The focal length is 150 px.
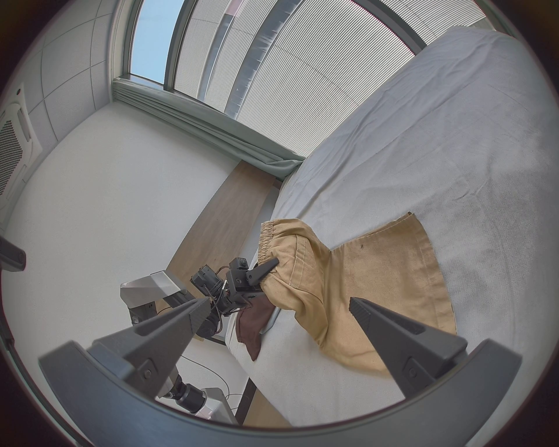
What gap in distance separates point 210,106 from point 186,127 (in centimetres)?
30.6

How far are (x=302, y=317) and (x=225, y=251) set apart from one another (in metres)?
0.87

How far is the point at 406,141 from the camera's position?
0.31 metres

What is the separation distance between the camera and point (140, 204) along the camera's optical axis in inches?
33.81

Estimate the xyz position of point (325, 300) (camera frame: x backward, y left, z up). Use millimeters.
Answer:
(-306, -104, -169)

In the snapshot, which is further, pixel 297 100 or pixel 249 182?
pixel 249 182

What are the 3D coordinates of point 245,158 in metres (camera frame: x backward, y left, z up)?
(-1.296, 0.306, 0.600)

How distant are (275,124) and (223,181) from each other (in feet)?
2.17

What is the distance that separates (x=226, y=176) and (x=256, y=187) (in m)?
0.29

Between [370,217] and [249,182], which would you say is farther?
[249,182]

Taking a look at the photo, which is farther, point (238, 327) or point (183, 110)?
point (183, 110)

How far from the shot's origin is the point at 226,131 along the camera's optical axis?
1168 mm

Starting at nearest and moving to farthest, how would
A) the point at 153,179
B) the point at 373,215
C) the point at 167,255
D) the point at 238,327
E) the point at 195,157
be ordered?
the point at 373,215 < the point at 238,327 < the point at 167,255 < the point at 153,179 < the point at 195,157

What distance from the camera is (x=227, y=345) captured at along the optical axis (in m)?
0.67

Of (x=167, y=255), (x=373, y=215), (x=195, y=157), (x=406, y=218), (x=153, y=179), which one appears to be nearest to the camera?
(x=406, y=218)

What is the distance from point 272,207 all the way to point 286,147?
567mm

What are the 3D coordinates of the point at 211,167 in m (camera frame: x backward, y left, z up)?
(-1.260, 0.613, 0.511)

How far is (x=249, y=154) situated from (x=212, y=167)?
360 millimetres

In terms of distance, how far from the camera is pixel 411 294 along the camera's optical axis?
175mm

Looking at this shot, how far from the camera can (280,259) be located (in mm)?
250

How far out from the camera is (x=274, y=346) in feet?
1.25

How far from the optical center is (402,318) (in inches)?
2.03

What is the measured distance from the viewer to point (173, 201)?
99.1 cm
